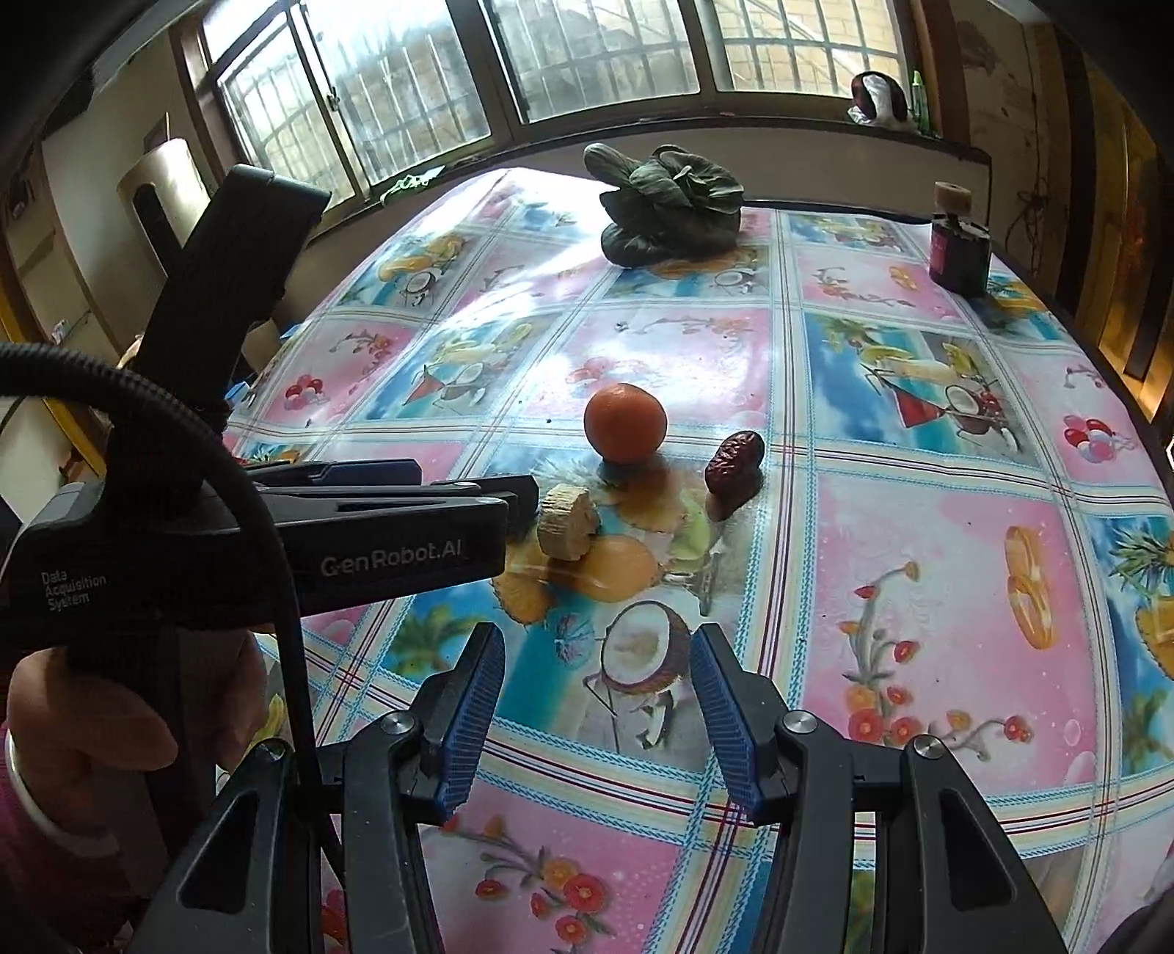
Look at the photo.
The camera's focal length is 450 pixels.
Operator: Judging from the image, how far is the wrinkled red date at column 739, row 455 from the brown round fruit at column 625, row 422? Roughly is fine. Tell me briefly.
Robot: Roughly 5cm in a straight line.
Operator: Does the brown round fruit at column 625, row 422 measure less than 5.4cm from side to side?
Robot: Yes.
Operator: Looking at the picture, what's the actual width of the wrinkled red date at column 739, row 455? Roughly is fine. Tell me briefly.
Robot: Something like 2cm.
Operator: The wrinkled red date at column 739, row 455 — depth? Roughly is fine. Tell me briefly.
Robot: Maybe 17cm.
